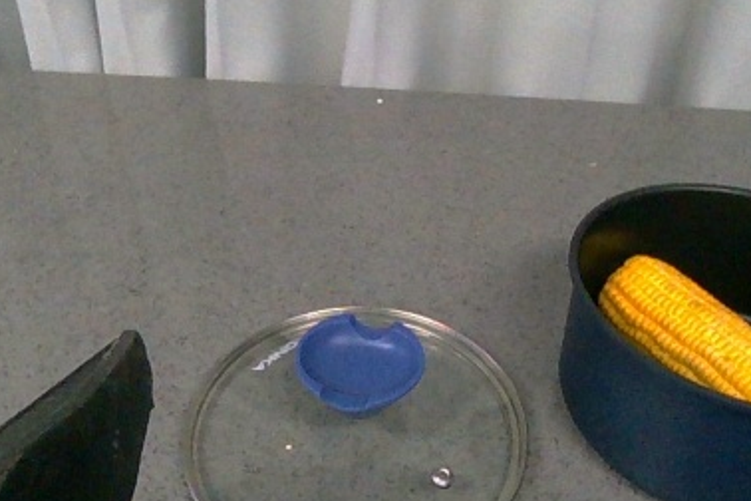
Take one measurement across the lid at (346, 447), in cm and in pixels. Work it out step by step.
Actual span ≈ 16.6 cm
Opposite edges: (185, 447), (527, 447)
Span in pixels = 527 - 185 = 342 px
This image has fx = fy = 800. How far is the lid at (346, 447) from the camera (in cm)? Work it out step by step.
Depth = focal length × actual span / span in pixels = 800 × 16.6 / 342 = 38.8 cm
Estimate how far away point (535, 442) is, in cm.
39.6
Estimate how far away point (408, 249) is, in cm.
53.3
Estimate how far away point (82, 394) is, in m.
0.09
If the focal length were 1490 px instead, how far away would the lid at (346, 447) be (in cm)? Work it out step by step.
Depth = focal length × actual span / span in pixels = 1490 × 16.6 / 342 = 72.3 cm
